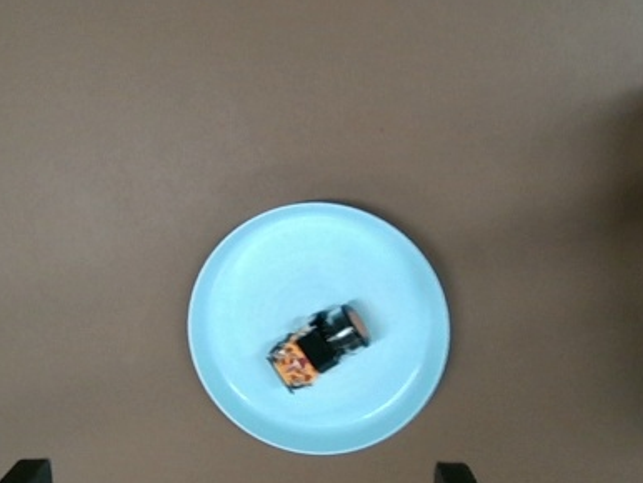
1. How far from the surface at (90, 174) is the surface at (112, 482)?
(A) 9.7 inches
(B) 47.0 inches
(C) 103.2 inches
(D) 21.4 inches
(A)
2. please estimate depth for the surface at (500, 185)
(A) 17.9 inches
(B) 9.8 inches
(A)
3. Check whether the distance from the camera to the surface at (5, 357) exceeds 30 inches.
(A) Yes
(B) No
(B)
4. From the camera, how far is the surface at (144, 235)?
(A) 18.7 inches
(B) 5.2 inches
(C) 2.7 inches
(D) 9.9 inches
(A)
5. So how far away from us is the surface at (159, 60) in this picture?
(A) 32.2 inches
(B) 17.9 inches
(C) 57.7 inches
(B)
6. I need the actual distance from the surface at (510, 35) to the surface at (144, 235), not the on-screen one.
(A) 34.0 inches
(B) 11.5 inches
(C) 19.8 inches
(B)
